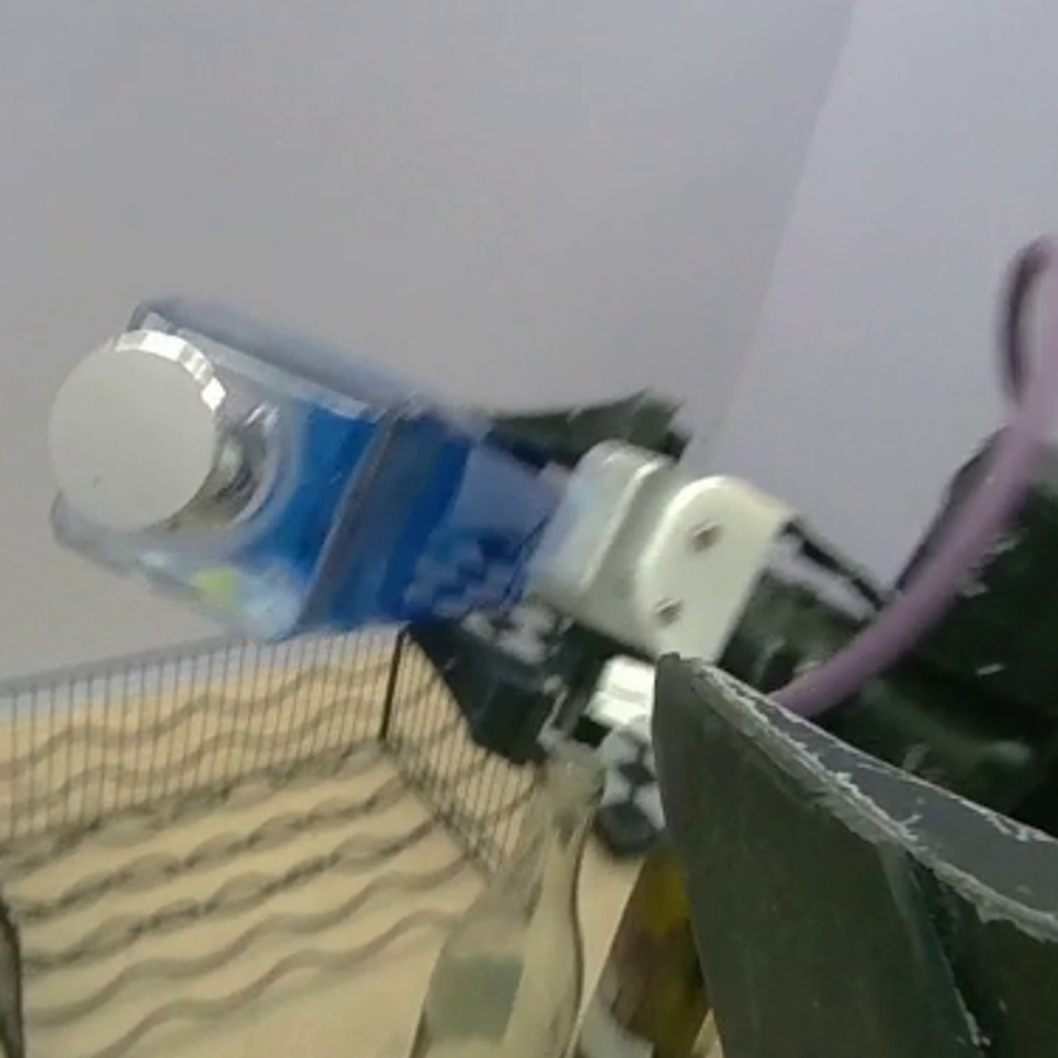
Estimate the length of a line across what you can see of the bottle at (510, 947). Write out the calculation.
Real span ≈ 7.0 cm
Endpoints: (453, 931), (583, 969)
Apparent span = √((583 − 453)² + (969 − 931)²) = 135 px
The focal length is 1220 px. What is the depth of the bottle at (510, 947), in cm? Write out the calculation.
Distance = focal length × real span / apparent span = 1220 × 7.0 / 135 = 63.3 cm
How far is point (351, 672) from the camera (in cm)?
108.7
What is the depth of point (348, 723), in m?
1.027
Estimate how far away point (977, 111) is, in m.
0.966
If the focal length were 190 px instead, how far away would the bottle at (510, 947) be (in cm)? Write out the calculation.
Distance = focal length × real span / apparent span = 190 × 7.0 / 135 = 9.9 cm
